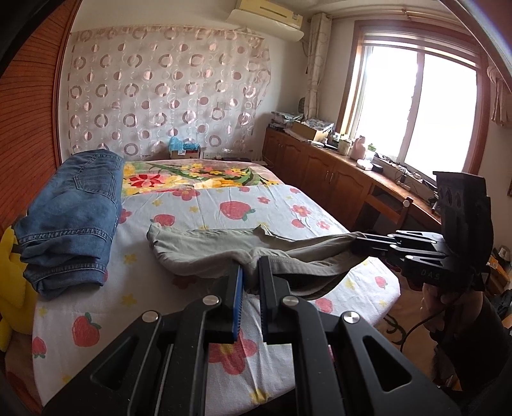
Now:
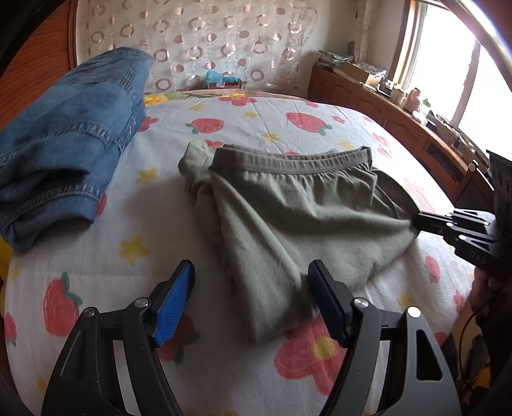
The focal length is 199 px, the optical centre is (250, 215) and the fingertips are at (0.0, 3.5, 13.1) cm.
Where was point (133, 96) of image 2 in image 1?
[116, 204]
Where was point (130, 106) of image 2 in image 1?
[115, 212]
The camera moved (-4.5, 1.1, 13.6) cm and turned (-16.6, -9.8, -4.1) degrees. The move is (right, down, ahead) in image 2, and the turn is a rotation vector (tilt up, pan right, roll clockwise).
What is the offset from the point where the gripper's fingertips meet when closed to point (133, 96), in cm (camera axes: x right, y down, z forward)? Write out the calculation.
Match in image 1: (116, 204)
Lens distortion: too large to triangulate
Depth ≈ 15.4 cm
Right of the camera ≈ -12.4 cm
Down from the camera ≈ -12.6 cm
Offset = (right, down, depth) − fingertips = (-12.4, -12.6, 15.4) − (0.0, 3.5, 13.1) = (-12.4, -16.1, 2.3) cm
Would the fingertips close on that exact spot? no
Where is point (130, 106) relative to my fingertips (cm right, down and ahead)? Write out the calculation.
Match in image 1: (115, 212)
Lens distortion: too large to triangulate
Depth ≈ 15.4 cm
Right of the camera ≈ -12.4 cm
Down from the camera ≈ -11.2 cm
Offset = (right, down, depth) − fingertips = (-12.4, -11.2, 15.4) − (0.0, 3.5, 13.1) = (-12.4, -14.7, 2.3) cm
Would the fingertips close on that exact spot? no
